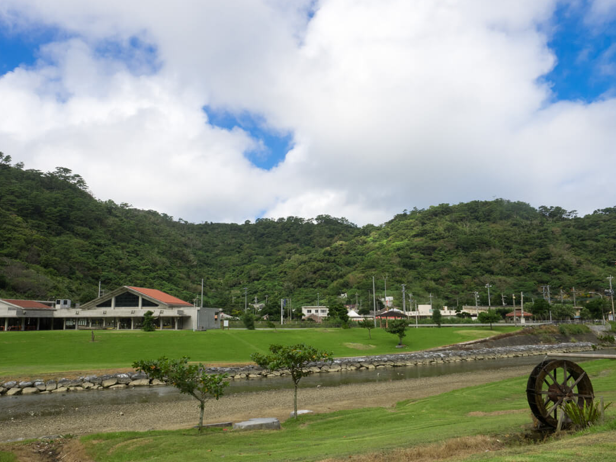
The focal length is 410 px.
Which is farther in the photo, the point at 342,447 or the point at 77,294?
the point at 77,294

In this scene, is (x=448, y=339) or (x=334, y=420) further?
(x=448, y=339)

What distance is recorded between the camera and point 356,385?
101 ft

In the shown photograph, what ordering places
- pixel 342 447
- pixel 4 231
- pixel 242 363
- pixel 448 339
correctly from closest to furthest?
pixel 342 447 → pixel 242 363 → pixel 448 339 → pixel 4 231

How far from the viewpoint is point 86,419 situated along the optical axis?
21.0 meters

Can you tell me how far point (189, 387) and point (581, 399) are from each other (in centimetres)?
1437

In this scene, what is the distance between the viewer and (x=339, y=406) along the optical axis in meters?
22.4

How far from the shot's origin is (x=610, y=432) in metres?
9.91

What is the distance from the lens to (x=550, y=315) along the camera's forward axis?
3166 inches

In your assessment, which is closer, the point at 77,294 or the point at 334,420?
the point at 334,420

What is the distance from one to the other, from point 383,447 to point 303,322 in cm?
6014

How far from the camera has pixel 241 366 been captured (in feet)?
124

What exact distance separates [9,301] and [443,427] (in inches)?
2383

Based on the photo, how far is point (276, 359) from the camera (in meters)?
19.9

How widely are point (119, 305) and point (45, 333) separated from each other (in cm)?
1571

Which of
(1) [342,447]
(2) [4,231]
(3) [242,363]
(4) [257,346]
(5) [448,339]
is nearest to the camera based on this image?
(1) [342,447]

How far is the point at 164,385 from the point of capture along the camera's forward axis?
3166cm

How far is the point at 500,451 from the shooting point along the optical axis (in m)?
10.1

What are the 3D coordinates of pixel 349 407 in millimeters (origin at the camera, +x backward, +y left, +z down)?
(-21792, -2222, 9468)

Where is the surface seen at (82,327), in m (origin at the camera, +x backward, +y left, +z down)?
(-59.95, 33.71, 14.44)

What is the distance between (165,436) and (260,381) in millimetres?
19434

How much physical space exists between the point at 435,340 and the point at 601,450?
5221cm

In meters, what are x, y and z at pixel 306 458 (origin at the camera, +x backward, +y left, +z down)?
(-10.73, 0.04, 6.06)
